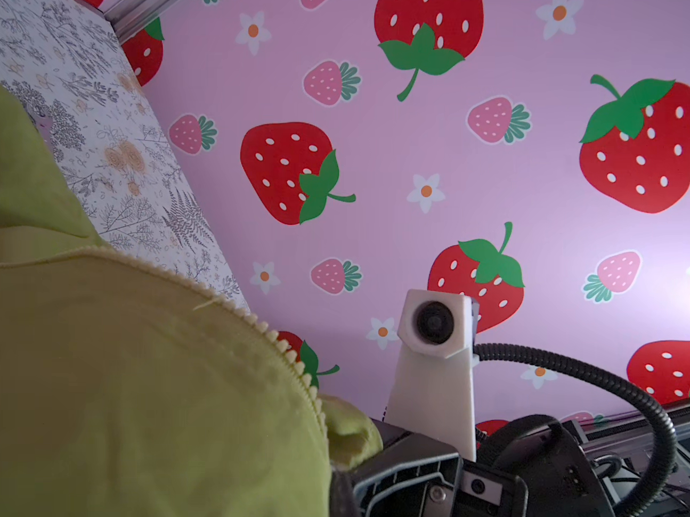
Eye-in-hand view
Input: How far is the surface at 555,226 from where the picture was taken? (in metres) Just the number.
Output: 0.634
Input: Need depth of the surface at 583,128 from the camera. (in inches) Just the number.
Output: 23.8
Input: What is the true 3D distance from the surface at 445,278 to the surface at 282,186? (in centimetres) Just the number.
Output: 34.2
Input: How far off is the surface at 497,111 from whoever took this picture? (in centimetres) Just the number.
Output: 61.5
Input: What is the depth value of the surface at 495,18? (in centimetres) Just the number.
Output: 59.6
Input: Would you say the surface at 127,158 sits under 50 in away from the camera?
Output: Yes.
